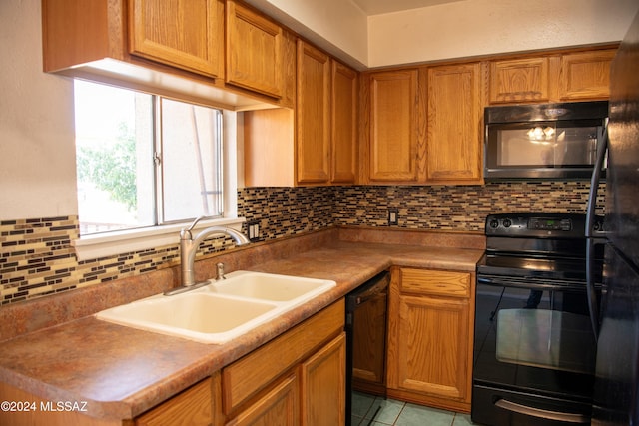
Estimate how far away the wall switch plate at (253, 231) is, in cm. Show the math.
Edges: (252, 220), (254, 242)
Actual size ≈ 11.6 cm
Size in pixels = sqrt((254 - 252)^2 + (242 - 220)^2) = 22 px
Focal length ≈ 440 px
Distance from the camera = focal length * actual size / size in pixels = 440 * 11.6 / 22 = 232.0 cm
